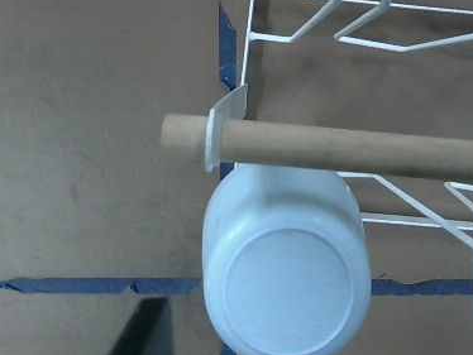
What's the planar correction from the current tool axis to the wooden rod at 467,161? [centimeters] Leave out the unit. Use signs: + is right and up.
[3.8, 3.7]
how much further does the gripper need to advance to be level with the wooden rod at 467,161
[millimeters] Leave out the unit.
24
